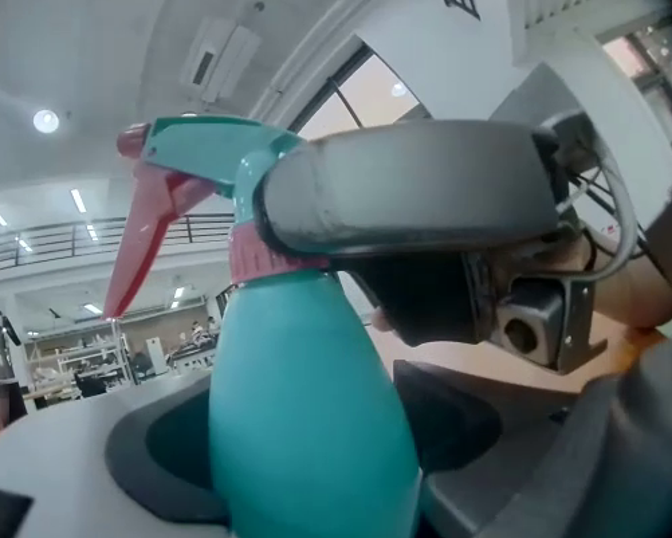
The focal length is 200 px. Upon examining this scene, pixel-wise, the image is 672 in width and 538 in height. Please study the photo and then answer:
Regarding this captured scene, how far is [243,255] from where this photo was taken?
6.8cm

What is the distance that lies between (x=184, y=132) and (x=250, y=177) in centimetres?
6.0

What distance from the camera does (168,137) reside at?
7.9 cm

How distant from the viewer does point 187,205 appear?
9.5 centimetres

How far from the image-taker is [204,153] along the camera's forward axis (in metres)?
0.08

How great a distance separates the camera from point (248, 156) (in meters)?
0.08

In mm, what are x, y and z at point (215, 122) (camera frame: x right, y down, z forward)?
(-61, -79, 82)

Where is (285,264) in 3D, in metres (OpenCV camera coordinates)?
(-0.017, -0.001, 0.067)

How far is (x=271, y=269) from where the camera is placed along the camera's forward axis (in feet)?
0.22

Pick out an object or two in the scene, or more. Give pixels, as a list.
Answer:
- pink trigger (140, 244)
- teal spray bottle (303, 372)

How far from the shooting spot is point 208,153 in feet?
0.26

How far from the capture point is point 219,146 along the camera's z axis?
0.262 feet
